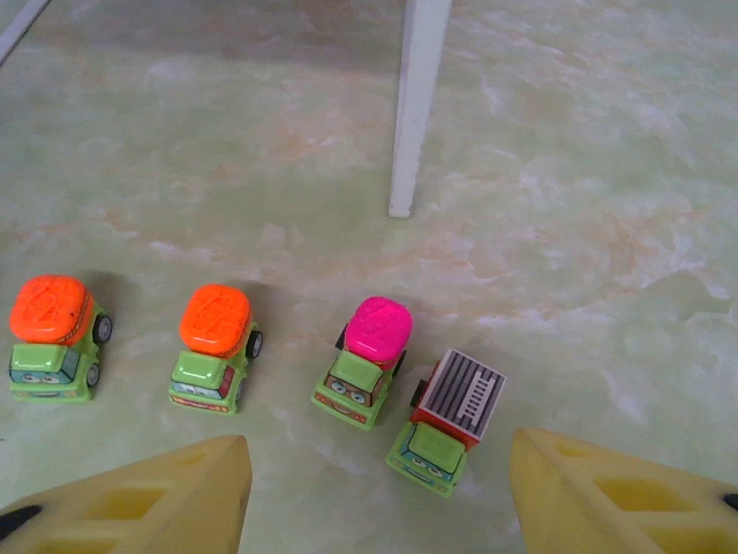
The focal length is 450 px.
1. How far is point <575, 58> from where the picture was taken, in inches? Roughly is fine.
Point <575, 58> sits about 13 in away.
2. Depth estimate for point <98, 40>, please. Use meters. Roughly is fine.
0.32 m.
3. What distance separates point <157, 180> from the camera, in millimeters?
About 262 mm from the camera.
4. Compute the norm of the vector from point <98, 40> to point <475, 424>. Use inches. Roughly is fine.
Roughly 14 in in a straight line.
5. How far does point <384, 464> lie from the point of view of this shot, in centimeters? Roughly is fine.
Estimated at 19 cm.
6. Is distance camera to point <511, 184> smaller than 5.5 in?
No.
